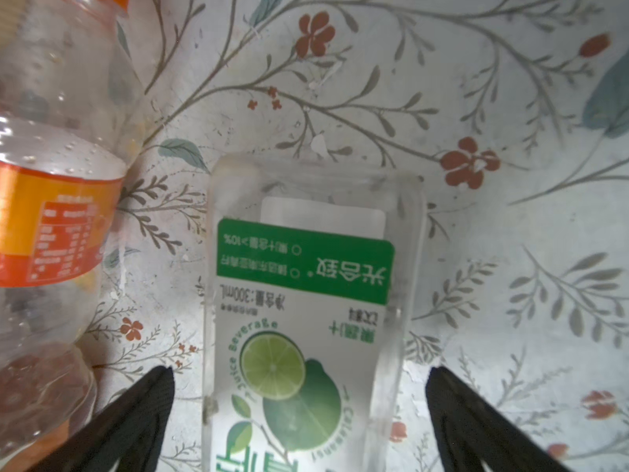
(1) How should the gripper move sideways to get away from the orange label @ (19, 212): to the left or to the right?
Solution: Right
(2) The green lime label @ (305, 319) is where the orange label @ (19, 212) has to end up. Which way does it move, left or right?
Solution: Right
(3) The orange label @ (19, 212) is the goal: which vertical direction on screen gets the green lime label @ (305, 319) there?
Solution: Up
